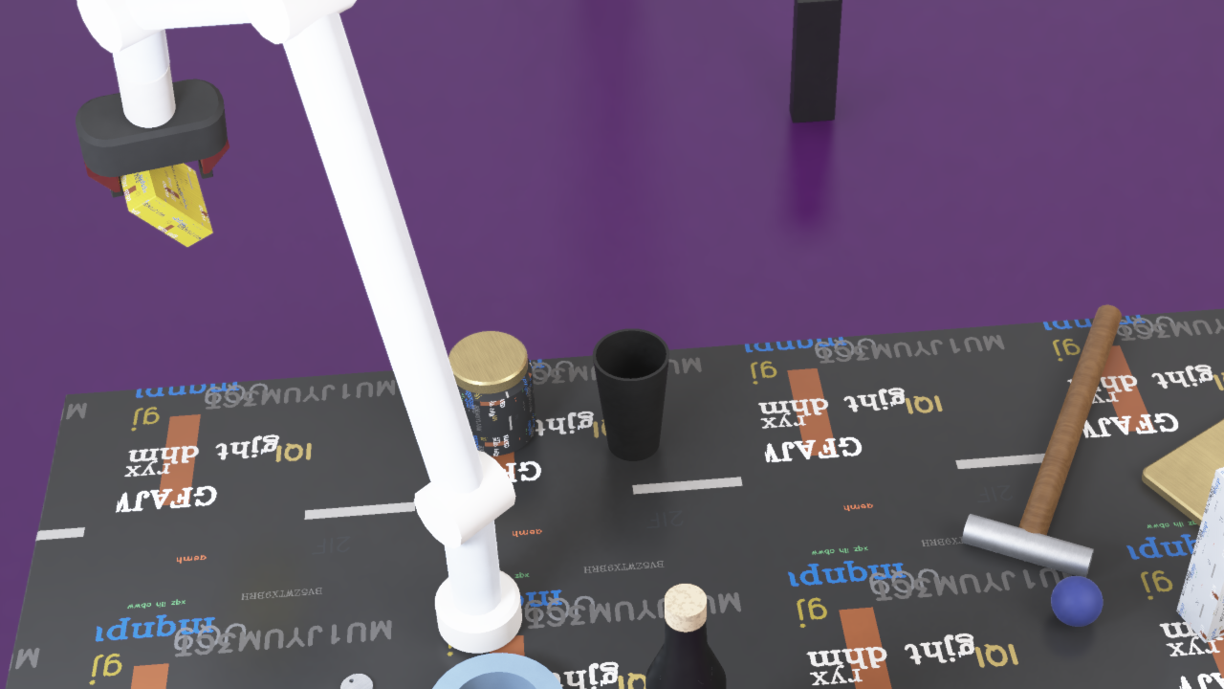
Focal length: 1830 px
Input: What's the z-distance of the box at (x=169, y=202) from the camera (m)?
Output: 1.55 meters.
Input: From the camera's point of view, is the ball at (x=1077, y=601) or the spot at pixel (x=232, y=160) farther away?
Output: The spot at pixel (x=232, y=160).
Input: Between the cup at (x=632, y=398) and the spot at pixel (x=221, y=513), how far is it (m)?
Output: 0.39 meters.
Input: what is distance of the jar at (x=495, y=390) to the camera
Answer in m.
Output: 1.66 meters.
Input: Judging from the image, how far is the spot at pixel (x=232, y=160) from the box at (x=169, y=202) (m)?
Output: 1.84 meters.
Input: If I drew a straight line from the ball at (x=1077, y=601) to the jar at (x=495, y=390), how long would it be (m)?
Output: 0.54 meters.
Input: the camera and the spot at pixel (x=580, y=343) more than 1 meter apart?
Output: Yes.
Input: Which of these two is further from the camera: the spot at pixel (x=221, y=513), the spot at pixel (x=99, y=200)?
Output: The spot at pixel (x=99, y=200).
